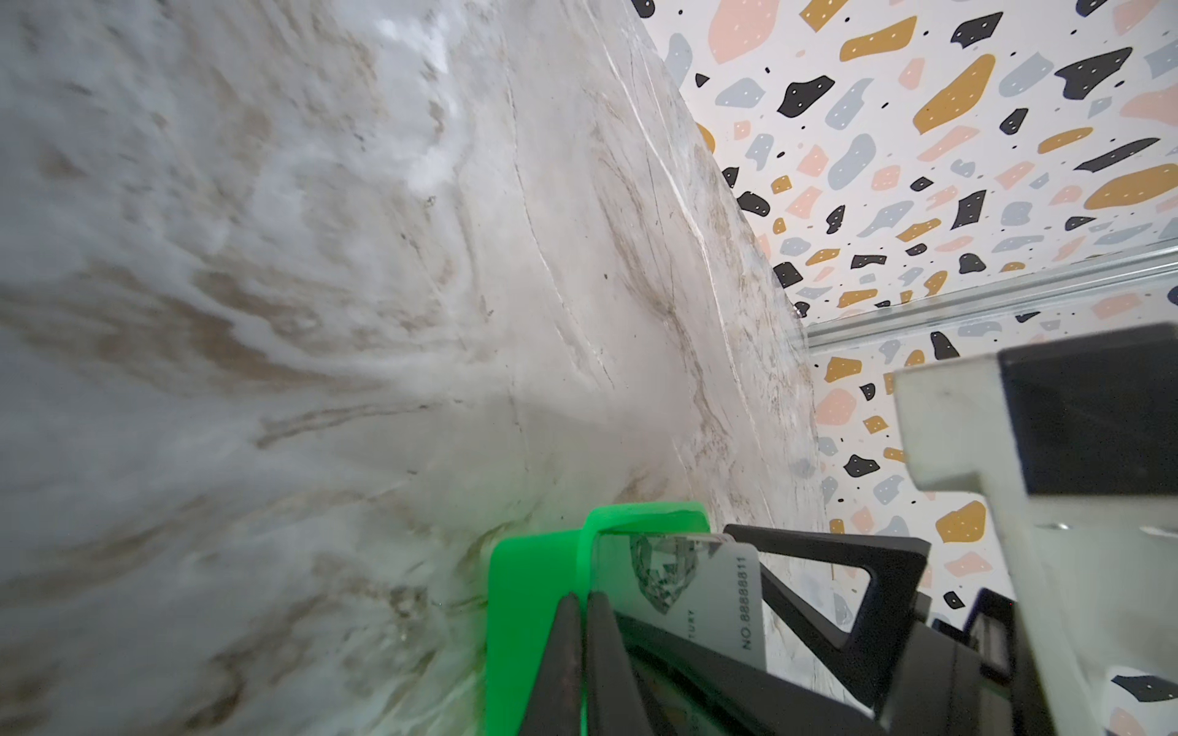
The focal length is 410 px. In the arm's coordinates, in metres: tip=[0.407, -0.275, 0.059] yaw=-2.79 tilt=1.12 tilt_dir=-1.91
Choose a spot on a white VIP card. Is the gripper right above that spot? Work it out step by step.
White VIP card: at (656, 584)
Where the gripper would land: (517, 605)
Gap right in the image ≈ 0.024 m
Gap up in the image ≈ 0.004 m
Image right, in the arm's axes = (cos(yaw), sin(yaw)) = (cos(-2.79), sin(-2.79)) = (-0.939, -0.344)
Image up, in the arm's axes = (-sin(yaw), cos(yaw)) = (0.344, -0.939)
Move = gap right * image right + gap up * image up = 0.024 * (-0.939, -0.344) + 0.004 * (0.344, -0.939) = (-0.021, -0.012) m
Goal = tip + move = (0.407, -0.275) + (-0.021, -0.012) = (0.386, -0.287) m
Length of the move = sqrt((-0.021)^2 + (-0.012)^2) = 0.024 m
Lined up (within 0.02 m)? 0.024 >= 0.02, so no
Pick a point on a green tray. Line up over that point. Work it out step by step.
Green tray: at (537, 565)
Where the gripper would land: (517, 605)
Gap right in the image ≈ 0.002 m
Gap up in the image ≈ 0.009 m
Image right, in the arm's axes = (cos(yaw), sin(yaw)) = (cos(-2.79), sin(-2.79)) = (-0.939, -0.344)
Image up, in the arm's axes = (-sin(yaw), cos(yaw)) = (0.344, -0.939)
Move = gap right * image right + gap up * image up = 0.002 * (-0.939, -0.344) + 0.009 * (0.344, -0.939) = (0.001, -0.009) m
Goal = tip + move = (0.407, -0.275) + (0.001, -0.009) = (0.408, -0.284) m
Length of the move = sqrt(0.001^2 + (-0.009)^2) = 0.009 m
Lined up to begin with (within 0.02 m)? 0.009 < 0.02, so yes
